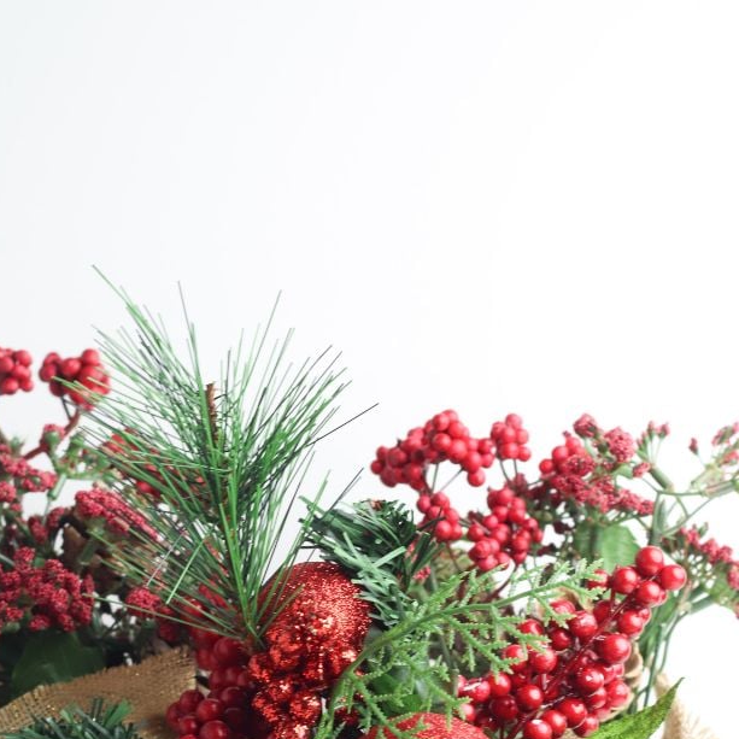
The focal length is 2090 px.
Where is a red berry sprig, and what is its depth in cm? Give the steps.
Pixel: (574, 657)
Endpoints: (494, 729), (678, 564)
Span in the image = sqrt((678 - 494)^2 + (729 - 564)^2) = 247 px
Actual span: about 8.5 cm
Distance from the camera = focal length * actual span / span in the image = 2090 * 8.5 / 247 = 71.9 cm
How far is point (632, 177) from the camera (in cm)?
91.1
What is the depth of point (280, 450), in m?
0.716
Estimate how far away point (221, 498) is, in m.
0.710
